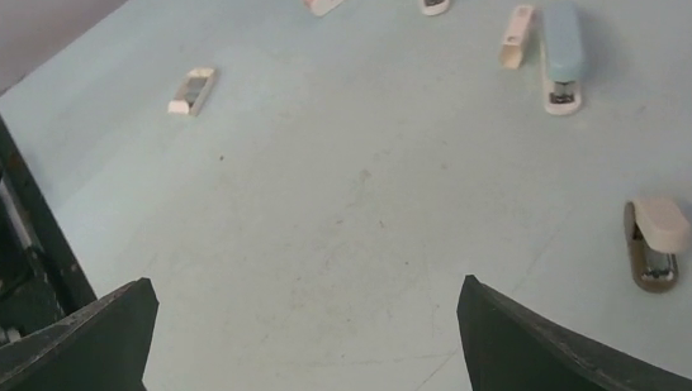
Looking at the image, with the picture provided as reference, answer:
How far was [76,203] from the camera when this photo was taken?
1.904 feet

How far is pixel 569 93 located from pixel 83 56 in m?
0.610

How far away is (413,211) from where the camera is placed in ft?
1.550

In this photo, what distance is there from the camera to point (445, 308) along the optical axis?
418 millimetres

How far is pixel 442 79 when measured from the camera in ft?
1.791

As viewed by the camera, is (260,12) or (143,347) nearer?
(143,347)

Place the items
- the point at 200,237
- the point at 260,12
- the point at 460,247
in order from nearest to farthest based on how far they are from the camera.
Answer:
1. the point at 460,247
2. the point at 200,237
3. the point at 260,12

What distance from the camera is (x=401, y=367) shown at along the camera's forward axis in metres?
0.401

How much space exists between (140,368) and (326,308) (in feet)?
1.035

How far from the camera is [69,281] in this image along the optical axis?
1.747ft

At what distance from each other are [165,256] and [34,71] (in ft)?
1.370

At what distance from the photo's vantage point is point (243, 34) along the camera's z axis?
0.664m

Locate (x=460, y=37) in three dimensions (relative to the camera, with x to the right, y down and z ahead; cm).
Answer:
(11.4, -15.9, 57.1)

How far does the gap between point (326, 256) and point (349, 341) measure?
0.260ft

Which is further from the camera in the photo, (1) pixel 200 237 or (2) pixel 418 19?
(2) pixel 418 19

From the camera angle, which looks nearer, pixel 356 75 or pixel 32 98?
pixel 356 75

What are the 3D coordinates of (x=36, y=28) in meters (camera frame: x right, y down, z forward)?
(-0.457, -0.246, 0.788)

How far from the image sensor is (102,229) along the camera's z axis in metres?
0.551

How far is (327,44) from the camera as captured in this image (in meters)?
0.615

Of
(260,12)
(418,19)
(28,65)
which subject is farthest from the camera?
(28,65)

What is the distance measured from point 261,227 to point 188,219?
0.269 ft

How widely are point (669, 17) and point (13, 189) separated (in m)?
0.710

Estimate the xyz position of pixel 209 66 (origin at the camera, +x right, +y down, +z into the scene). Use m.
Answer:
(-0.162, -0.152, 0.648)
